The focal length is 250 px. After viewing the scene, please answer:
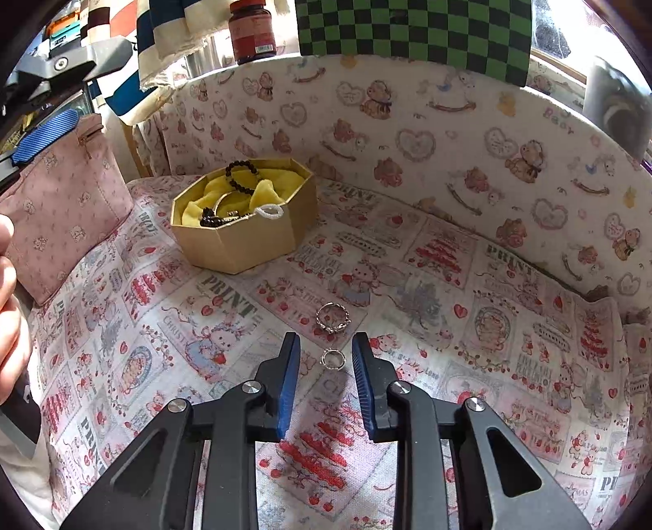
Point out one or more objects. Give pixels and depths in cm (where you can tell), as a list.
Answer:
- dark beaded bracelet [240, 175]
- larger twisted silver ring [333, 318]
- octagonal gold cardboard box [244, 241]: 16.0 cm
- small plain silver ring [333, 359]
- pink quilted bag [65, 204]

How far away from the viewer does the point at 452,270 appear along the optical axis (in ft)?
0.579

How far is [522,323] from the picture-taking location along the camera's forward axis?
13.9 cm

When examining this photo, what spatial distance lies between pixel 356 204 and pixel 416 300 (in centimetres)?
12.0

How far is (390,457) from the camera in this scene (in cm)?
9.8

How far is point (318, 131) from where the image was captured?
229 millimetres

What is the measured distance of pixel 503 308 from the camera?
0.150m

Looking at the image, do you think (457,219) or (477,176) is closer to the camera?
(477,176)

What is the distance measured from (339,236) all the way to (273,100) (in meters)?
0.177

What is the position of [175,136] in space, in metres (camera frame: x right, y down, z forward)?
(-0.289, -0.265, 0.363)

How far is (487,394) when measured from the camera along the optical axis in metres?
0.112

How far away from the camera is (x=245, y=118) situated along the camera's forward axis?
264 millimetres

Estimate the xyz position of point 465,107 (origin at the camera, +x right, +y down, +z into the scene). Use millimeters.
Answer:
(105, -126, 135)

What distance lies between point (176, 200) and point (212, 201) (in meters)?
0.035

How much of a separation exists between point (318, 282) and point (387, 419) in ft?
0.376

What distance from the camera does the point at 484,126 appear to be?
0.136m

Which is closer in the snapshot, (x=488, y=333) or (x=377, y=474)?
(x=377, y=474)

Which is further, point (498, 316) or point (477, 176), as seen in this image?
point (477, 176)
